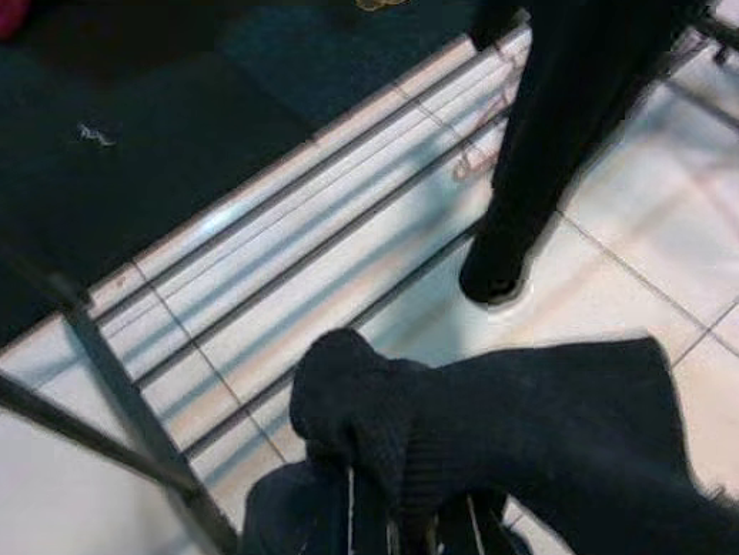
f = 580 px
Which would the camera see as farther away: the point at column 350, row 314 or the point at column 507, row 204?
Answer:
the point at column 350, row 314
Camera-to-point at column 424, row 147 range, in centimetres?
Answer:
Around 100.9 cm.
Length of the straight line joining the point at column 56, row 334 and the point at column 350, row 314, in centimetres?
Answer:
Estimated: 45.0 cm.
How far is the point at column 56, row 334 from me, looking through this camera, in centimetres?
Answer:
It's roughly 85.8 cm from the lens.
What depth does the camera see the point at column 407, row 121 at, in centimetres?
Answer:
About 103.7 cm.
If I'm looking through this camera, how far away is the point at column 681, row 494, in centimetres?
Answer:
It's roughly 9.6 cm from the lens.
